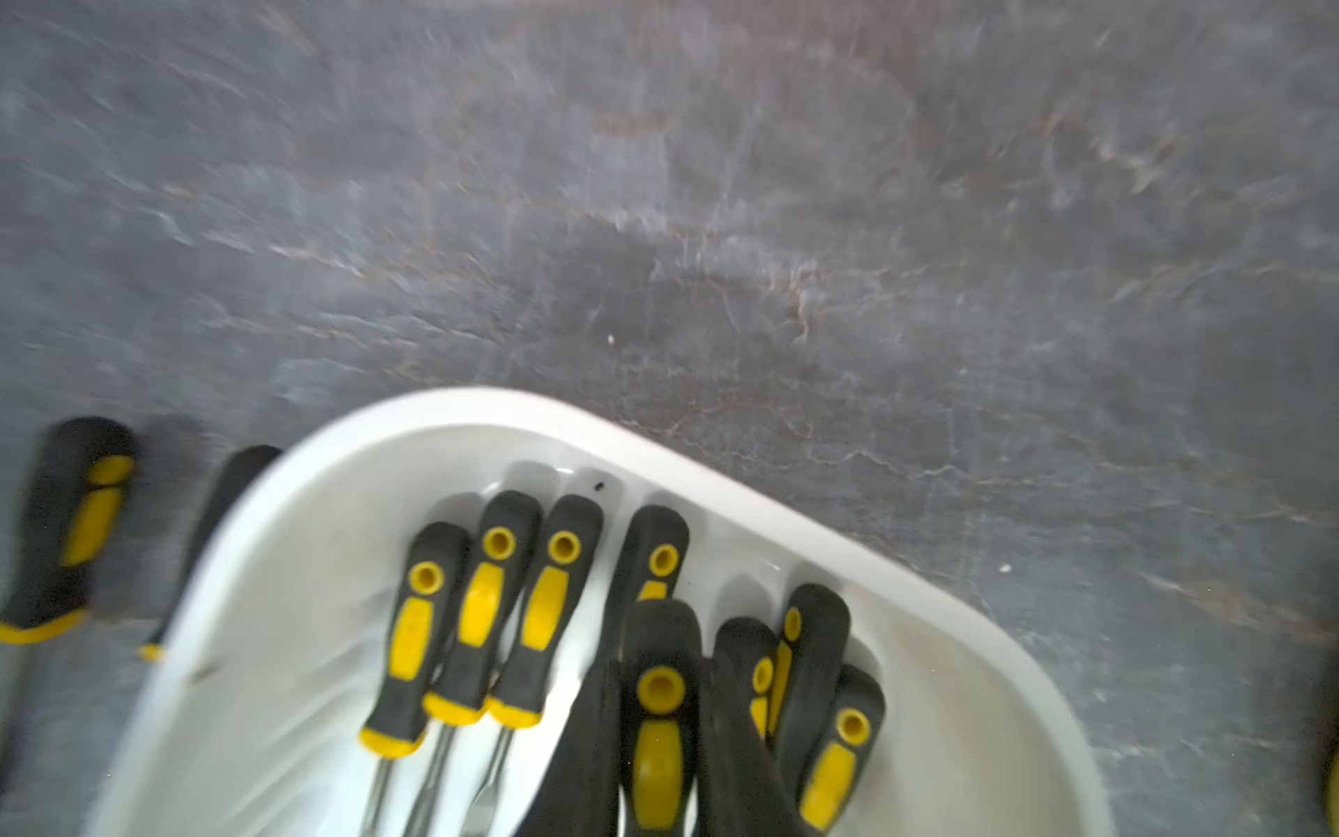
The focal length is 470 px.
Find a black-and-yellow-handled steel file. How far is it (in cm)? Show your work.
Position in the image: (853, 722)
Edges: (817, 743), (867, 761)
Size in pixels = sqrt((867 - 817)**2 + (761 - 743)**2) = 53 px
Physical size ~ 1.3 cm
Depth = focal length * physical size / size in pixels = 470 * 1.3 / 53 = 11.5 cm
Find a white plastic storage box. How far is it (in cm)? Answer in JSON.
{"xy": [244, 757], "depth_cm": 9.9}
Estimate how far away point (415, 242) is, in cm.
14.2
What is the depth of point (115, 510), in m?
0.14
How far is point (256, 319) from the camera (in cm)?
14.2
